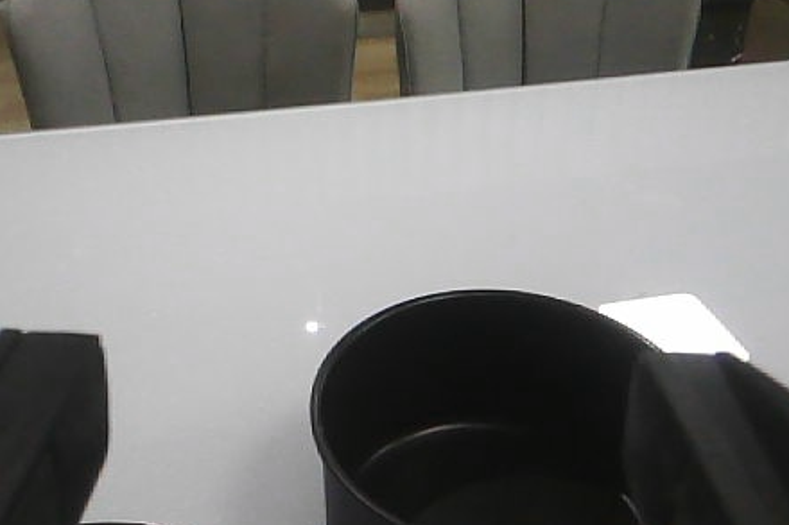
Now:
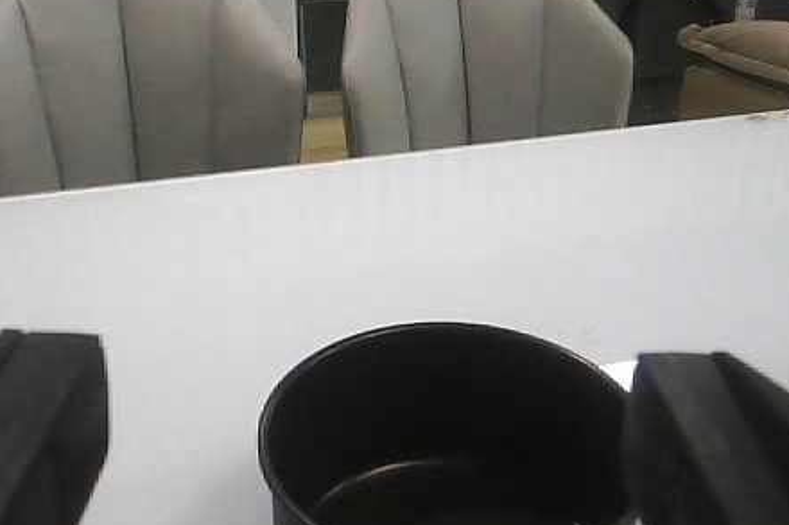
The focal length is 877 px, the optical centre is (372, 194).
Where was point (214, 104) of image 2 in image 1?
[265, 31]
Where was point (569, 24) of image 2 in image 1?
out of view
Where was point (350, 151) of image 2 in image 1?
[402, 83]
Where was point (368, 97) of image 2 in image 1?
[422, 27]
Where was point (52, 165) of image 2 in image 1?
[106, 93]
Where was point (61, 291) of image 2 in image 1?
[116, 229]
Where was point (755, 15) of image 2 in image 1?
out of view
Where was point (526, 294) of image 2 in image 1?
[580, 249]
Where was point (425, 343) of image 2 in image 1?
[479, 311]
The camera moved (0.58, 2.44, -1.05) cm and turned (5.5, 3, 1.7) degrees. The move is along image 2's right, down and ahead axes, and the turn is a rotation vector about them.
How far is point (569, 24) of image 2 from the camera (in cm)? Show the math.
Same point in image 1: out of view, so can't triangulate
Estimated depth: about 140.3 cm
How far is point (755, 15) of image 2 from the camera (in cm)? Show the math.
Same point in image 1: out of view, so can't triangulate
Estimated depth: about 199.1 cm
